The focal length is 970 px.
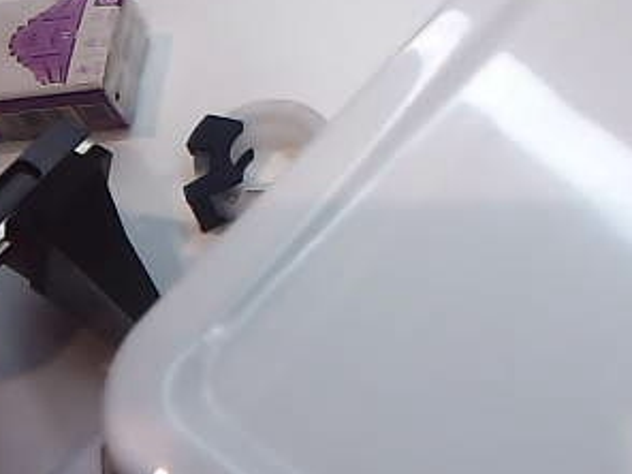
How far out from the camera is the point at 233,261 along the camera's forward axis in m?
0.136

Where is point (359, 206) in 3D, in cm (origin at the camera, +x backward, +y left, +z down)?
(-13.6, -0.6, -0.4)

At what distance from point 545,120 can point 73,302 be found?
7.52 inches

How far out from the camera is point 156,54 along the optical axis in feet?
1.327

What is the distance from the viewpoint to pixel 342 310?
0.127 m

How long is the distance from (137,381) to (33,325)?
22.4 centimetres

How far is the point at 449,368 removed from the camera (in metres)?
0.119

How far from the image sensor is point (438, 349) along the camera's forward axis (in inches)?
4.75

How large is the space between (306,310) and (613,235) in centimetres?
4.1

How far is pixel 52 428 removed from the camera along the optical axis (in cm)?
31.7

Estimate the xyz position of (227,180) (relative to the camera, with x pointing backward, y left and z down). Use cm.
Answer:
(-33.4, 2.9, -1.9)

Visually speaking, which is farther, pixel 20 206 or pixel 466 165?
pixel 20 206

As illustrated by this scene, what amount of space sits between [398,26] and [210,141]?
9.2 centimetres

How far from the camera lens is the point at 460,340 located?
0.395ft

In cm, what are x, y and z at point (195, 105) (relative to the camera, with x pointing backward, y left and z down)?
(-38.2, 4.6, -5.1)

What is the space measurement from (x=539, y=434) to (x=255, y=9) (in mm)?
322

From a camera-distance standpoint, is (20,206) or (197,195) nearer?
(20,206)

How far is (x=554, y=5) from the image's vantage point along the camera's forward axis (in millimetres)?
151

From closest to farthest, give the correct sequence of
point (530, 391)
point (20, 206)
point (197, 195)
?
point (530, 391), point (20, 206), point (197, 195)

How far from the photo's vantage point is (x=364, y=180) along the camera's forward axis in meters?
0.138

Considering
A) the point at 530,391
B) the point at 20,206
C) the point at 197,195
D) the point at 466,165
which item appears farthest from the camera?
the point at 197,195

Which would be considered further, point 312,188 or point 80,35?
point 80,35
